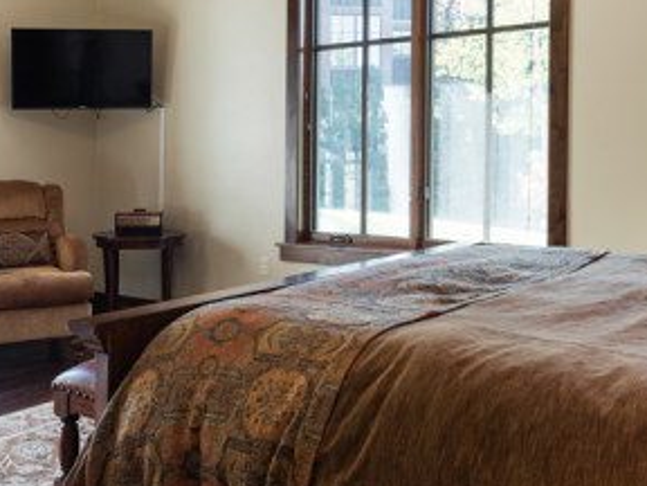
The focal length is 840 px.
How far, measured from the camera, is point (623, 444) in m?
1.28

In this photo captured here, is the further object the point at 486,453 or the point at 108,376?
the point at 108,376

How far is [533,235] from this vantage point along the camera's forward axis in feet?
13.8

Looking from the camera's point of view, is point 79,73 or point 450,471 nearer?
point 450,471

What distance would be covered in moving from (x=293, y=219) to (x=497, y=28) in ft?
5.07

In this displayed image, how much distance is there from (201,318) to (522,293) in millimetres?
813

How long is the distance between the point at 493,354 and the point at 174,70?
14.0ft

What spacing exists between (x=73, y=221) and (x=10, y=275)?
1.31 m

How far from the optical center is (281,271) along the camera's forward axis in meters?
5.03

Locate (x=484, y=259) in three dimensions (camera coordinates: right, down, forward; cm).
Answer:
(47, 4, 264)

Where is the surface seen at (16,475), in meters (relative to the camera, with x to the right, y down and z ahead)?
(-1.05, 0.78, 2.89)

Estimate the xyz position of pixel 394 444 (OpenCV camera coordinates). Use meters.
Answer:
(0.11, 0.32, 1.44)

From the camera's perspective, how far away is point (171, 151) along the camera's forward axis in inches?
212

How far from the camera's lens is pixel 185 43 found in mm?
5261

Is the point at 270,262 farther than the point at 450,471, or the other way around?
the point at 270,262

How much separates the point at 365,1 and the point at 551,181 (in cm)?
145

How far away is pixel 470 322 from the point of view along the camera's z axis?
1.71m

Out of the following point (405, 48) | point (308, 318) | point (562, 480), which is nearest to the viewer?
point (562, 480)

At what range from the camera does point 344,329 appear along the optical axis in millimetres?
1624

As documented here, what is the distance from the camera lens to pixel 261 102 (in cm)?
497

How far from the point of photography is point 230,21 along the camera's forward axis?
199 inches

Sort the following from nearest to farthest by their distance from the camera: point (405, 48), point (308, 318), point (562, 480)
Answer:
point (562, 480) < point (308, 318) < point (405, 48)

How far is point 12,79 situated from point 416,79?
96.7 inches
